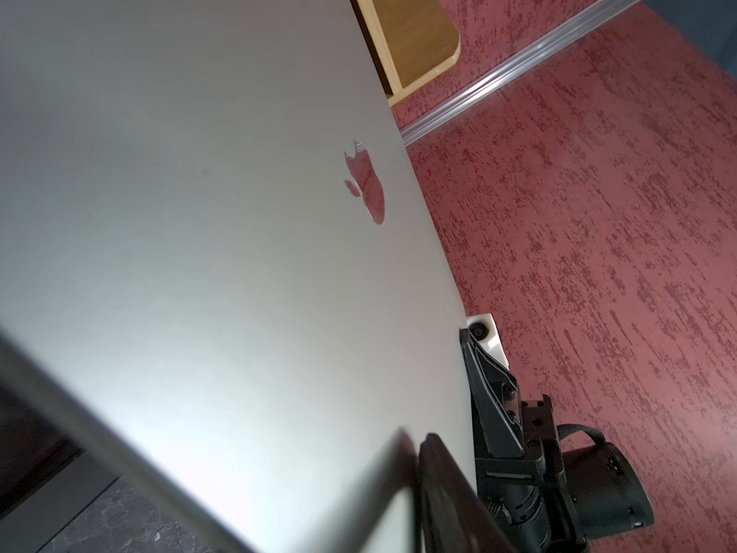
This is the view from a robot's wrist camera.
Query: How far would I have to move to get from the laptop lid at (x=167, y=240) to pixel (x=727, y=518) in a straight line (centimeters)?
Result: 80.6
Query: Looking at this photo, what's the depth of the laptop lid at (x=167, y=240) (centimeters)?
Result: 4.1
Query: What's the depth to pixel (x=100, y=69) (centimeters)?
Result: 4.0
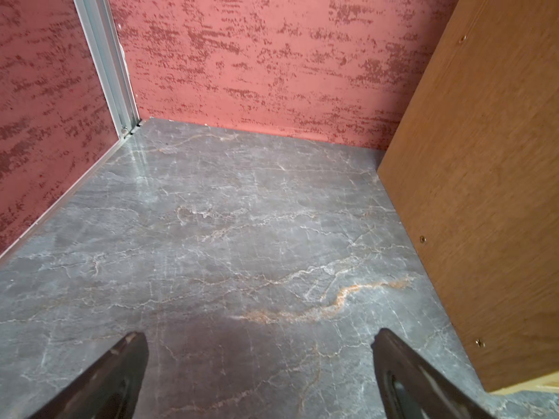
Query: How far would I have to move to get from pixel (x=153, y=244) to the grey tabletop at (x=216, y=224) in a straight line (centimeters)?
Result: 6.7
Query: Looking at this photo, what's the depth of the grey tabletop at (x=216, y=224) (centimeters)?
Result: 25.9
Query: What's the depth to pixel (x=102, y=102) (centimeters)?
Result: 36.8
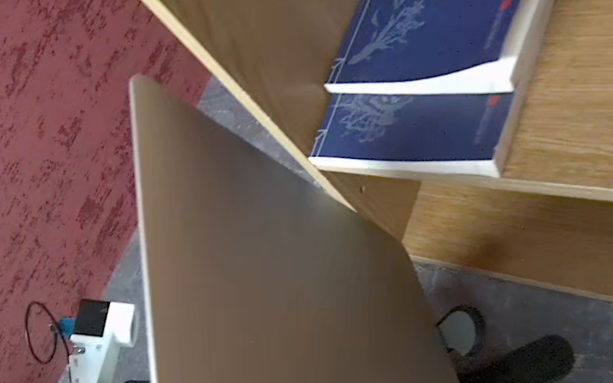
Query: How far would I have to move to get from the black stand at (x=522, y=366) to pixel (x=220, y=278) in a straight line (centimeters)?
Result: 30.2
Query: Looking at this photo, what's the depth of the black stand at (x=522, y=366) (centimeters)?
Result: 39.2
Query: What's the depth to pixel (x=7, y=7) (centimeters)?
Result: 67.5
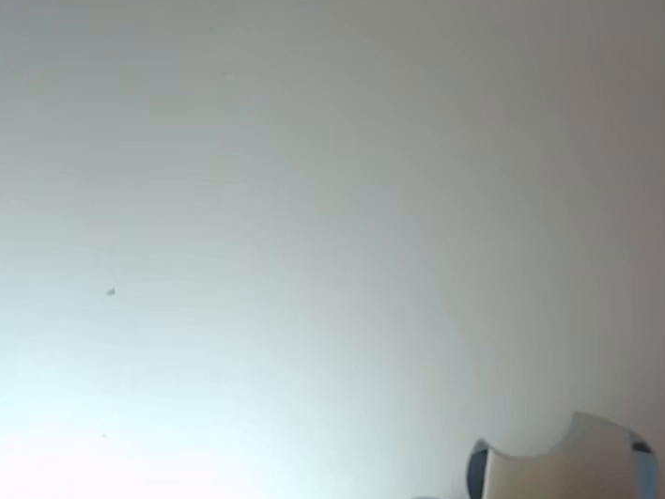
Query: How far would I have to move to get from the laptop lid at (x=492, y=96) to pixel (x=557, y=349) in a straight line (centimeters)?
Result: 3.7
Query: Looking at this photo, what's the depth of the laptop lid at (x=492, y=96) (centimeters)?
Result: 9.6
Query: What's the depth to pixel (x=445, y=346) (centimeters)?
Result: 9.6
